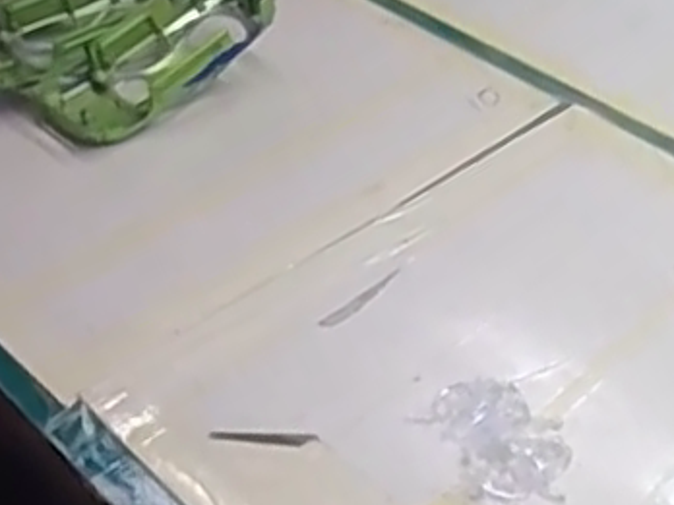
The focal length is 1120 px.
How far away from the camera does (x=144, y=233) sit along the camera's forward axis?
51.2cm

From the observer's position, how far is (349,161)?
0.564 meters

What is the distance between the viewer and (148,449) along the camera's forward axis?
0.421 meters

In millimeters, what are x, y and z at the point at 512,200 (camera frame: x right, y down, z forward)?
(86, -26, 547)

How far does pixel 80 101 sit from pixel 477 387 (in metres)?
0.266

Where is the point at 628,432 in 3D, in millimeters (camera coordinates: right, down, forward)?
(114, 70, 438)

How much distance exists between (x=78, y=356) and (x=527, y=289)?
7.65 inches

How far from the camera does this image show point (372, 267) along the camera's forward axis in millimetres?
502

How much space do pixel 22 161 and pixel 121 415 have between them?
0.172 meters

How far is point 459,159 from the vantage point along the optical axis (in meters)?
0.567

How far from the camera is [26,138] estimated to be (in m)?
0.557

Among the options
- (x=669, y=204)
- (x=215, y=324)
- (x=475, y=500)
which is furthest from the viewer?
(x=669, y=204)

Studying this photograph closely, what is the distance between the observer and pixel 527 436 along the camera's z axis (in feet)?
1.423

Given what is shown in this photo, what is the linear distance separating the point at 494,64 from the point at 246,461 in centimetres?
30.3

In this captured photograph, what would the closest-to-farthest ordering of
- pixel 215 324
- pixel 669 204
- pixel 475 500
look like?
pixel 475 500, pixel 215 324, pixel 669 204

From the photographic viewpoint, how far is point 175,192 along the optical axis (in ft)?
1.746

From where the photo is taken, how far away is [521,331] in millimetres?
473

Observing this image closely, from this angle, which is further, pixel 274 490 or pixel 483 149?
pixel 483 149

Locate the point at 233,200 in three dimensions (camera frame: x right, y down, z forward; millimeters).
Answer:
(-49, -25, 532)

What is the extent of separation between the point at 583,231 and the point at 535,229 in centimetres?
2.3

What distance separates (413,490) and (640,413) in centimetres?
10.1

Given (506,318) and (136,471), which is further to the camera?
(506,318)
